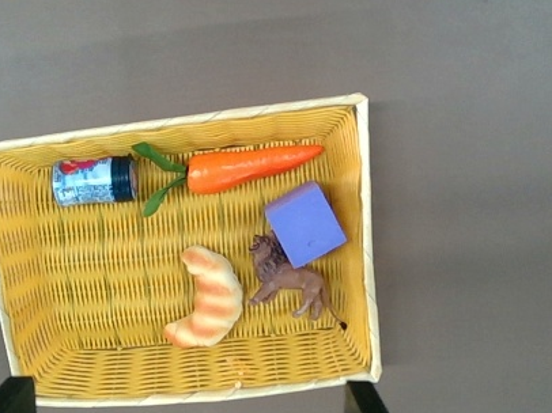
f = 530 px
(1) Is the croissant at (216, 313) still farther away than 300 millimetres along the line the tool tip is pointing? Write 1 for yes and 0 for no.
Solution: 1
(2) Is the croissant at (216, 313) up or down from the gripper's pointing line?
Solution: down
